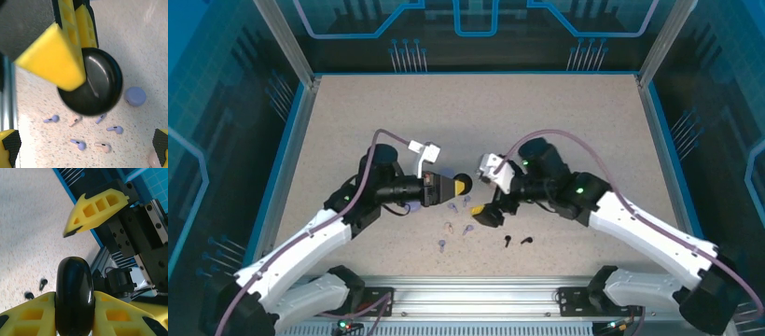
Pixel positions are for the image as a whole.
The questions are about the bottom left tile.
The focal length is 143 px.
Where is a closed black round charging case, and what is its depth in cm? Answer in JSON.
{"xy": [75, 288], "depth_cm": 6.9}
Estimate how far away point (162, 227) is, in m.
0.14
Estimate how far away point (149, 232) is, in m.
0.16
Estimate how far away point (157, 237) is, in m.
0.15
